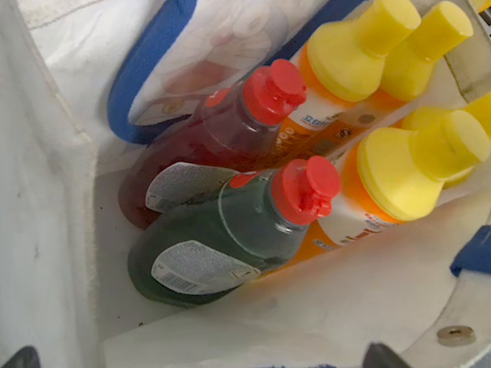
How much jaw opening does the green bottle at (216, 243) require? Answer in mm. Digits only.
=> 58
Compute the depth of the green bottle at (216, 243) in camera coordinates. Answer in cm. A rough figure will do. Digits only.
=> 24
